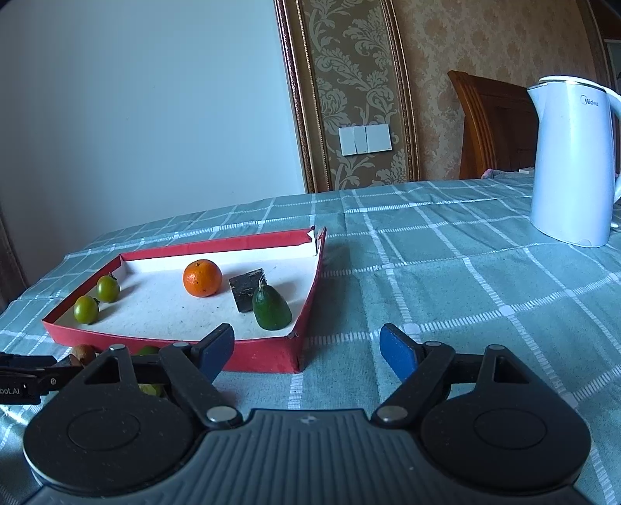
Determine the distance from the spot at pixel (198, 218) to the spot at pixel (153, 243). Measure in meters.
0.142 m.
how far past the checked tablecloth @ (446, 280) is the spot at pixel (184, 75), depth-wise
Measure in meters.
0.448 m.
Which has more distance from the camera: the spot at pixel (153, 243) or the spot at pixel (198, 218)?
The spot at pixel (198, 218).
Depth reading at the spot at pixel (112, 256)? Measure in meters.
0.499 m.
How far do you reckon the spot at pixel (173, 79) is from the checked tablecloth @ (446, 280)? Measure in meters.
0.916 m.
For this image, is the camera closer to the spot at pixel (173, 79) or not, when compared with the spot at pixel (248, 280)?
No.
